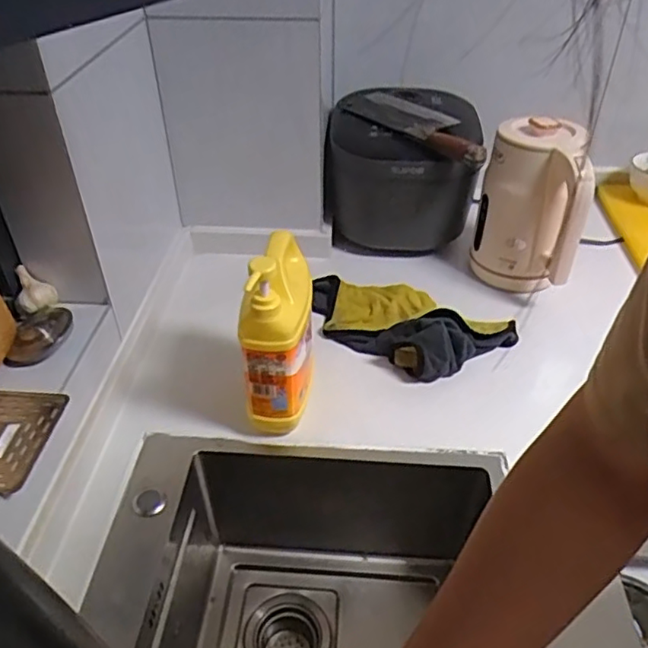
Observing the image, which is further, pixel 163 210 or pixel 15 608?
pixel 163 210

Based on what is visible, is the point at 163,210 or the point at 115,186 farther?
the point at 163,210

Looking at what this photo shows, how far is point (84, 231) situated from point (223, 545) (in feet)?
1.629

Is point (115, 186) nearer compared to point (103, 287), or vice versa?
point (103, 287)

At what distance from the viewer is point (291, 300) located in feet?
2.171

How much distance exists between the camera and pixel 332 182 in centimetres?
109.7

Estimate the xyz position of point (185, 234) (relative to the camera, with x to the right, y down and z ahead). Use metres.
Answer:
(-0.252, -0.163, 1.108)

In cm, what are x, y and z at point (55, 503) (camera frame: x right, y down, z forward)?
(-28.4, 18.9, 64.0)

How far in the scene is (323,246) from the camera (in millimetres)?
1110

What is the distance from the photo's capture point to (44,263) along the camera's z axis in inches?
33.89

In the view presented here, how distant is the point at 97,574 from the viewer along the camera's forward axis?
0.629 meters

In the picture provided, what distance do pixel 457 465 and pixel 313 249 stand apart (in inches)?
20.04

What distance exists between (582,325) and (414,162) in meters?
0.467

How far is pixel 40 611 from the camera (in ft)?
0.655

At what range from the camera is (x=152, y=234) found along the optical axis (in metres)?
1.239

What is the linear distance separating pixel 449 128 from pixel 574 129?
0.191 meters

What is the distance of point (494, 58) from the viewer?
1294mm

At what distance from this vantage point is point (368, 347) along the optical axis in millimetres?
890

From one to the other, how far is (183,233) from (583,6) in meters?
0.887

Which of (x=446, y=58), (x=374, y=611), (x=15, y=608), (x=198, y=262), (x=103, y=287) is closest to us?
(x=15, y=608)

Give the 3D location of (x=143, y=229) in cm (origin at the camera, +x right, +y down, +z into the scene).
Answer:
(-36.4, -19.1, 121.9)

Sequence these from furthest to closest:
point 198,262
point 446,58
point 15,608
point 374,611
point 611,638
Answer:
point 446,58
point 198,262
point 374,611
point 611,638
point 15,608

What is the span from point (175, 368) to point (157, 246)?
1.484 feet
